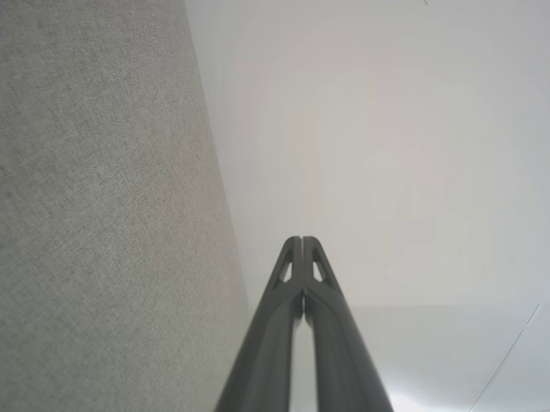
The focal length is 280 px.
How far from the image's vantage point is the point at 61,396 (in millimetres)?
169

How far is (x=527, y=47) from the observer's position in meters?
0.36

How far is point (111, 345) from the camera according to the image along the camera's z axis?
0.676ft

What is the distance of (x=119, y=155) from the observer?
21.1 centimetres

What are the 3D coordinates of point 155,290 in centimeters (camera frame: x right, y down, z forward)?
(-10.2, 7.3, 25.4)

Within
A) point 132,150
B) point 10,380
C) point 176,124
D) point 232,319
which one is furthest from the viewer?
point 232,319

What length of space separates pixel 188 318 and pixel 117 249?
5.54 inches

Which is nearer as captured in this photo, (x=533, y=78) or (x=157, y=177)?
(x=157, y=177)

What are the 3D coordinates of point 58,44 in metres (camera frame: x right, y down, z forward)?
(-0.121, -0.090, 0.161)

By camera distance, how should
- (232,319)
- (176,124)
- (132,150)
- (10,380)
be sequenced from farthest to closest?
1. (232,319)
2. (176,124)
3. (132,150)
4. (10,380)

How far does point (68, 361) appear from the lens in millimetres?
174

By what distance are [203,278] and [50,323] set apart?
201mm

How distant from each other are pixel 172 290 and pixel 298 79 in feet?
1.18

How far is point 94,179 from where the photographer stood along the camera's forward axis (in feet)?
0.62

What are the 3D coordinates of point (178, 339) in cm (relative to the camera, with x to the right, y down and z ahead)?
(-9.6, 13.3, 29.3)

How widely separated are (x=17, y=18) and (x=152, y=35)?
0.14m

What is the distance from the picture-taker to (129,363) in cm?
22.3

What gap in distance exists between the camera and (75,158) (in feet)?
0.57

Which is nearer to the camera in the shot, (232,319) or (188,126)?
(188,126)

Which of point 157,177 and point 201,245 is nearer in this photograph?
point 157,177

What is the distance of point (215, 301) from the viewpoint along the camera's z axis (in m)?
0.40

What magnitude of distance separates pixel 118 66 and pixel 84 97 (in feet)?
0.16

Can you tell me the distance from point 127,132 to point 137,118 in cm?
1.9
